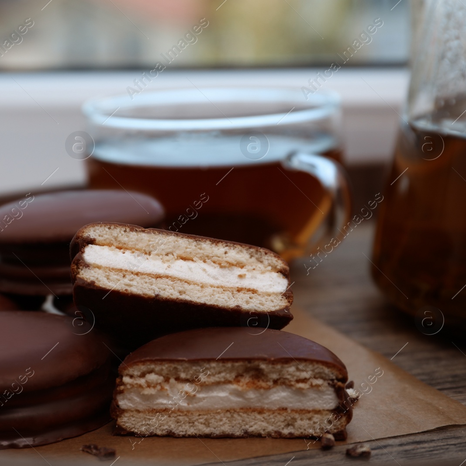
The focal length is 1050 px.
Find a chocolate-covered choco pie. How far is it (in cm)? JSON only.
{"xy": [231, 385], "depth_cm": 29.7}
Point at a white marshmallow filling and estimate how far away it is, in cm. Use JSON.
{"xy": [225, 398], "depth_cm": 29.7}
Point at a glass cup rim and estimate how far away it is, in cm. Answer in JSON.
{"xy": [210, 97], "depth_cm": 47.6}
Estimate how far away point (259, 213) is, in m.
0.414
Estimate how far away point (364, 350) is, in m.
0.347
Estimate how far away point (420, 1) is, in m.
0.366
